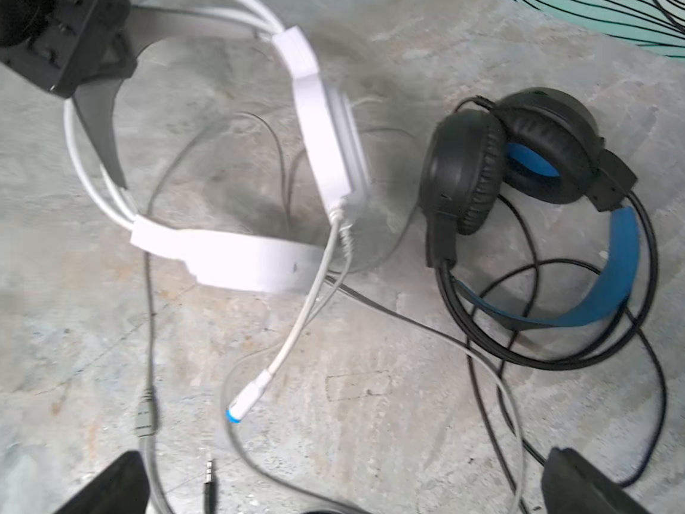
[request] Suppose the black headset at 530,144 leans over sideways onto the white headset at 235,260. Which side of the black headset at 530,144 should be propped, right or left, camera's view?
[reply] left
[request] Would the black headset at 530,144 survive a crop that discards the left half of the image?
[reply] yes
[request] I want to add a text label beside the white headset at 235,260 on its side away from the gripper. Should it go to the left or right of the white headset at 235,260?
[reply] left
[request] With y measured downward from the top of the image, whose center has the higher y number, the white headset at 235,260 or the black headset at 530,144?
[reply] the white headset
[request] Would a line sliding down from the top of the photo reach the white headset at 235,260 before the black headset at 530,144?
[reply] no
